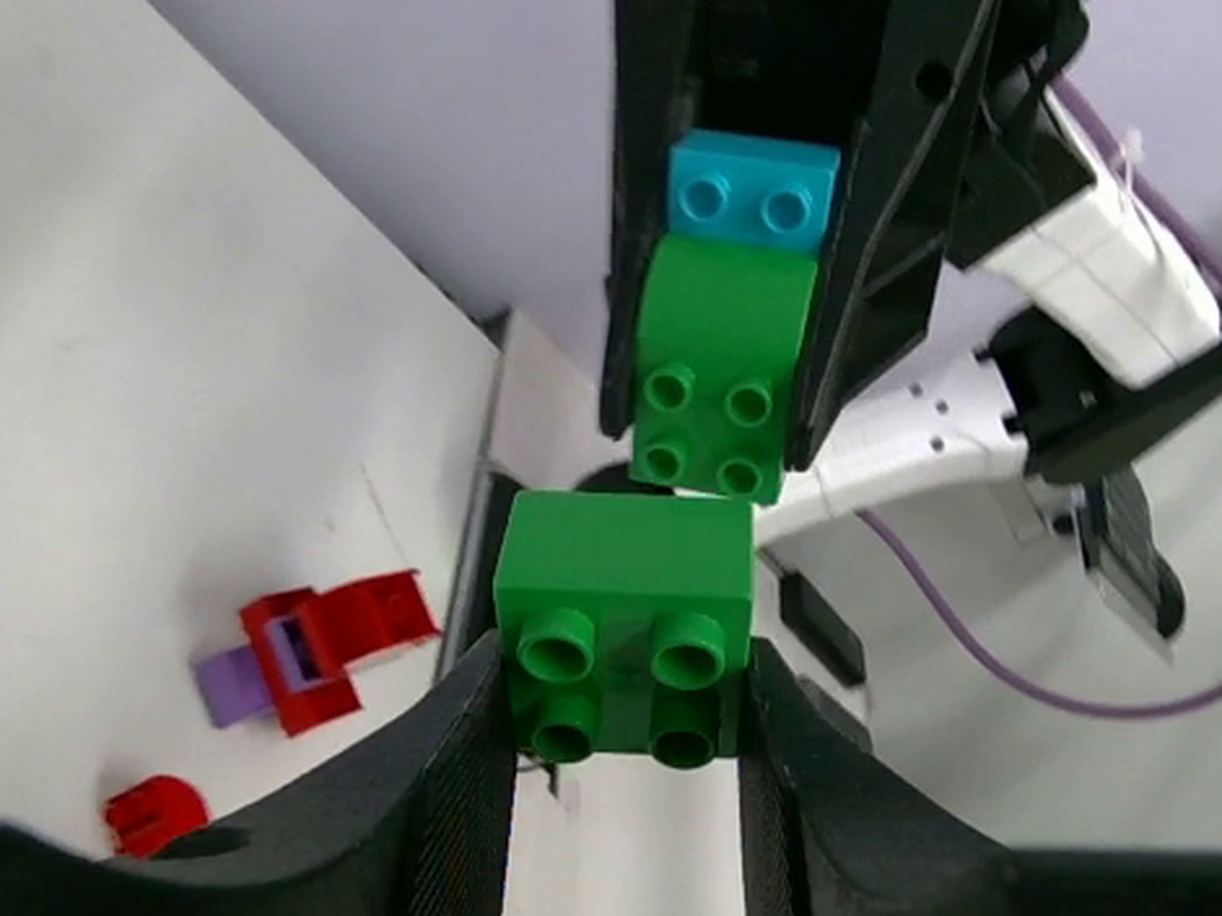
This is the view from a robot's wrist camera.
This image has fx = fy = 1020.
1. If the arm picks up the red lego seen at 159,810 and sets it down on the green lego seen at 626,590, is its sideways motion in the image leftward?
no
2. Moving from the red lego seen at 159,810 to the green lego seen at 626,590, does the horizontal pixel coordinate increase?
yes
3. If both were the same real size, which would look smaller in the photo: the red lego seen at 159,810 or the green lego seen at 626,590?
the red lego
